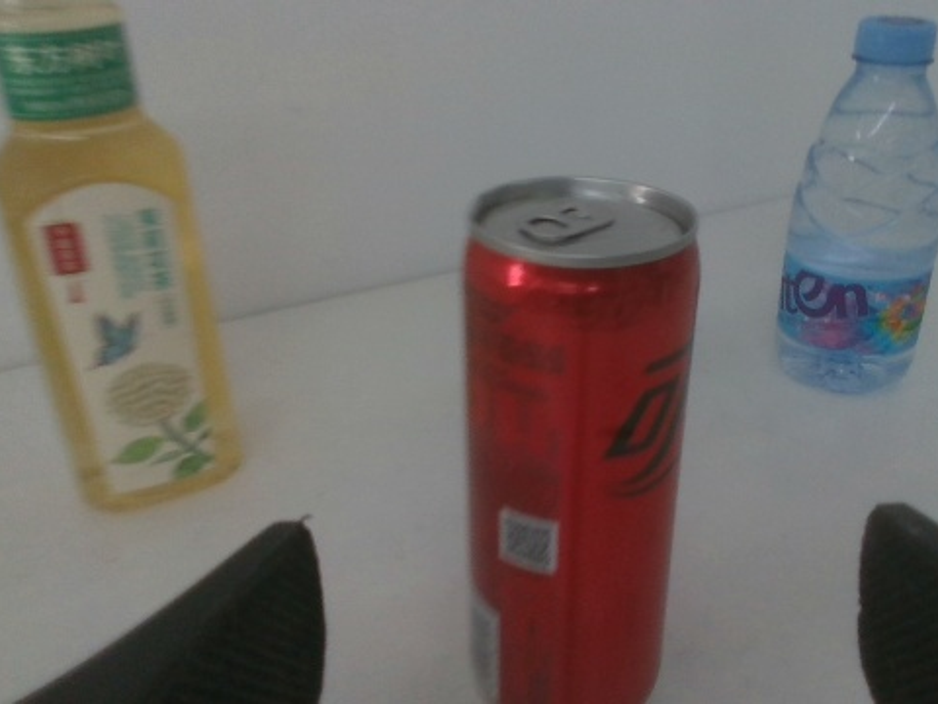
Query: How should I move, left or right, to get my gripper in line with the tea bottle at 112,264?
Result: left
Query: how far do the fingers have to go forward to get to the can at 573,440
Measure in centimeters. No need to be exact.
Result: approximately 8 cm
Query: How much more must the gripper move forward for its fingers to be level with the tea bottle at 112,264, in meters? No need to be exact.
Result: approximately 0.19 m
